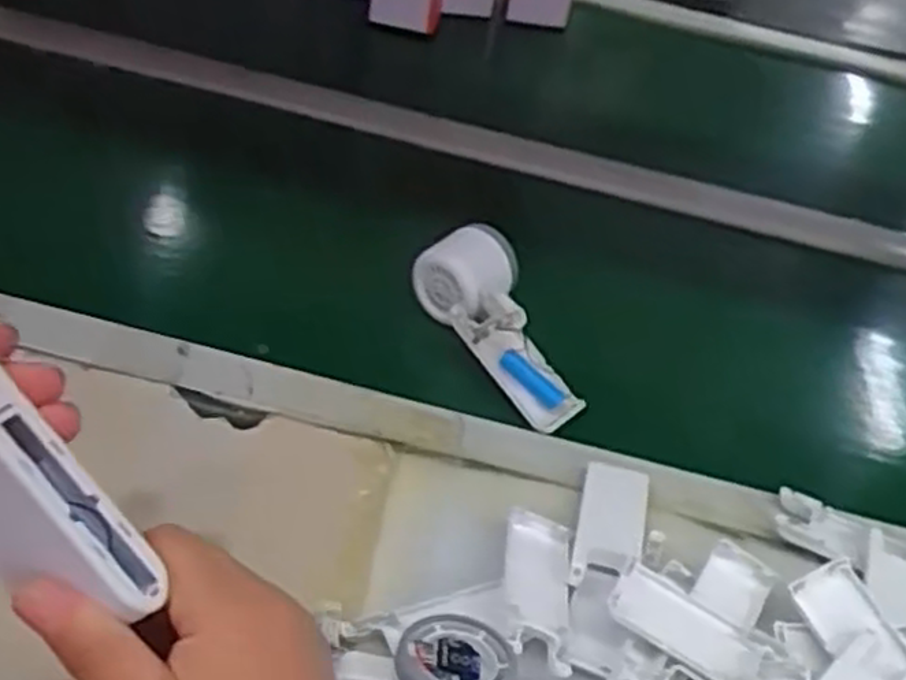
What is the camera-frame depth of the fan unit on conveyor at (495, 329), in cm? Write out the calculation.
Edge pixels: (441, 238), (561, 429)
Real size across the view ≈ 15.7 cm
Apparent size = √((561 − 441)² + (429 − 238)²) = 226 px
Focal length ≈ 970 px
Distance = focal length × real size / apparent size = 970 × 15.7 / 226 = 67.4 cm
